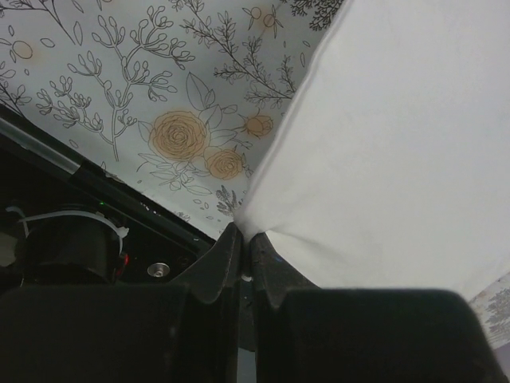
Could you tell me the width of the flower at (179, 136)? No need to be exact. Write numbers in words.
Thirty-nine millimetres.
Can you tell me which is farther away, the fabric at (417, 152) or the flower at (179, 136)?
The fabric.
